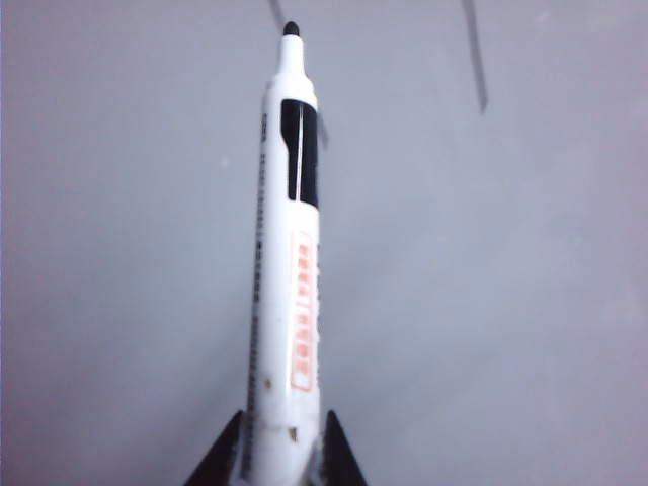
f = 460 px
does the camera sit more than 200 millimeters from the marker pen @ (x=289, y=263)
No
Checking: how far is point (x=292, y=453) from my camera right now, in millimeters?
About 83 millimeters from the camera.
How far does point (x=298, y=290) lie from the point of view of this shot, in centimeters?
It's about 9.3 centimeters away.
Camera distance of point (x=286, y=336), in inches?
3.5 inches from the camera.
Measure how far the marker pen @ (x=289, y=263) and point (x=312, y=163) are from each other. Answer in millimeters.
Close to 26 millimeters.
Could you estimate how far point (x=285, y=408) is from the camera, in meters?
0.085 meters.
